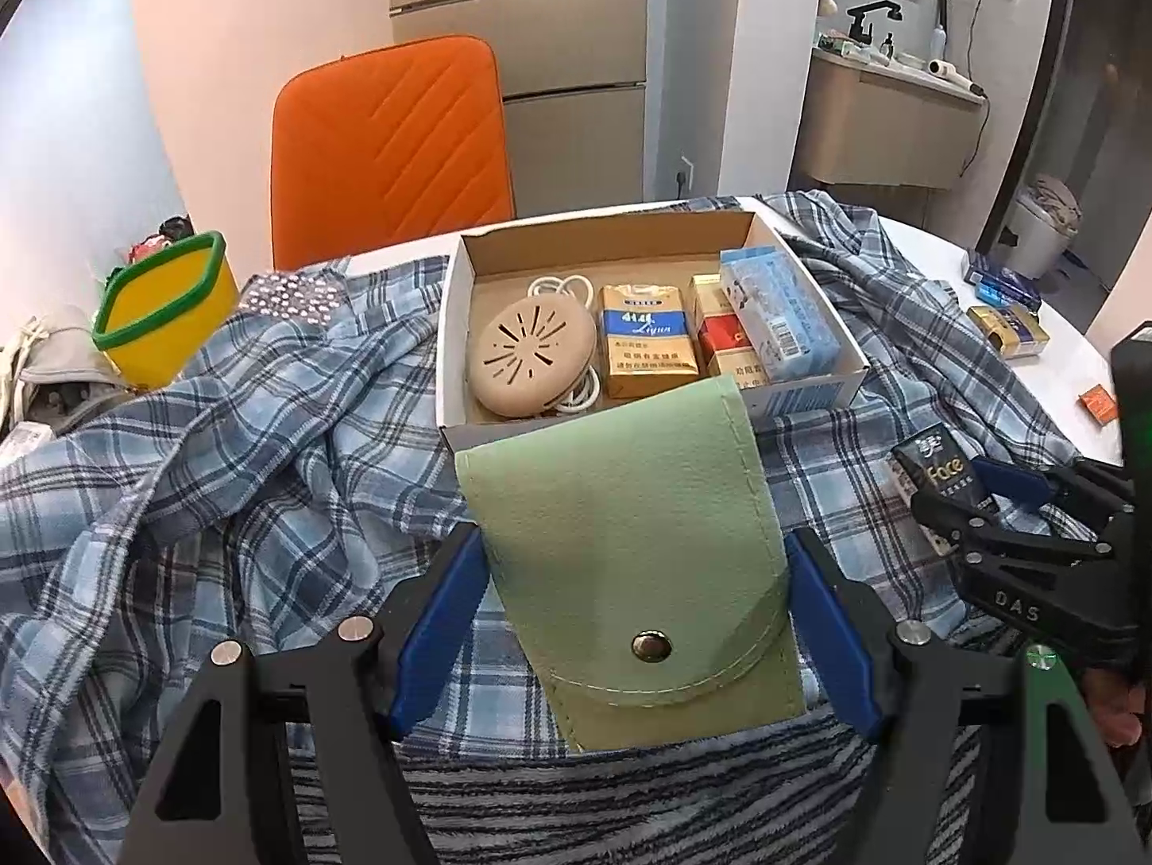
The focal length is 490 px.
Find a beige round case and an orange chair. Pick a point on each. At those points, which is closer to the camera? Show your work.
Beige round case: pixel (530, 354), depth ≈ 27.3 cm
Orange chair: pixel (391, 144), depth ≈ 50.7 cm
Comparison: 27.3 < 50.7
Closer to the camera: beige round case
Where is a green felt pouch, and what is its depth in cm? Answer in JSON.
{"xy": [633, 549], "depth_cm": 10.3}
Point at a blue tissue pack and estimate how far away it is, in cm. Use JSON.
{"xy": [780, 315], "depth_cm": 25.5}
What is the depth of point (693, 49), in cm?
111.6
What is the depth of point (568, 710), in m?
0.106
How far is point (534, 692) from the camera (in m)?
0.183
